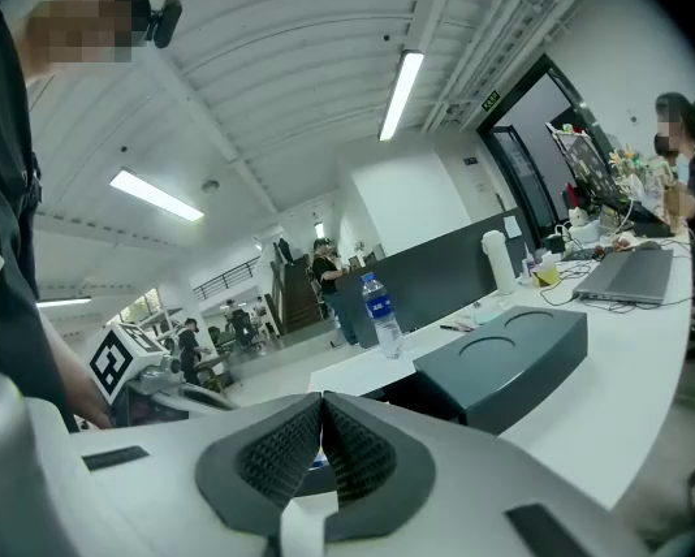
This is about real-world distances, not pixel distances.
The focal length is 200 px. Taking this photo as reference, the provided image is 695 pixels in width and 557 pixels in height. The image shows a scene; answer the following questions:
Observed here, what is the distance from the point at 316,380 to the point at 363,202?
8.200ft

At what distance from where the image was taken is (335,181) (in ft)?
11.54

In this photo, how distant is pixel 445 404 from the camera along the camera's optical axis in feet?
0.67

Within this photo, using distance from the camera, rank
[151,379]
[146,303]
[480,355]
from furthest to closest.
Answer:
1. [146,303]
2. [480,355]
3. [151,379]

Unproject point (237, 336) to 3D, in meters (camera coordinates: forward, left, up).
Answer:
(3.308, 2.091, -1.104)

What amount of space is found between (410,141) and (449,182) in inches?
35.13

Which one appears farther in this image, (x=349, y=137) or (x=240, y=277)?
(x=240, y=277)

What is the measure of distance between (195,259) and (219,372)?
2.31 m

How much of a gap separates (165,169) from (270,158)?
126.0 cm

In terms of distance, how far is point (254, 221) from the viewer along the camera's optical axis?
3.49 metres

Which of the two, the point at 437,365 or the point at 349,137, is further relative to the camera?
the point at 349,137

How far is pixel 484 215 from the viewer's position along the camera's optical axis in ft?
9.37

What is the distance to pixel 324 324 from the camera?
3.68 m

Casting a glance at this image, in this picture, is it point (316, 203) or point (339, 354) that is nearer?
point (339, 354)

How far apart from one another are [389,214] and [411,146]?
1283mm

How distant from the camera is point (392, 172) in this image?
8.803 ft

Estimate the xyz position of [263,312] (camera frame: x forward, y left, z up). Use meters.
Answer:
(3.457, 1.579, -0.648)

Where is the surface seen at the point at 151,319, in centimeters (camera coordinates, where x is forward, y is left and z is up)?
(260.7, 366.0, -73.4)

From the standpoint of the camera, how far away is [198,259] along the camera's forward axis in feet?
10.76

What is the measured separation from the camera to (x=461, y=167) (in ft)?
9.45

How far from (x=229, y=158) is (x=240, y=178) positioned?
0.61 metres

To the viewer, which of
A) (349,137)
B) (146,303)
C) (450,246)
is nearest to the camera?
(450,246)

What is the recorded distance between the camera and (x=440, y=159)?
2822 mm
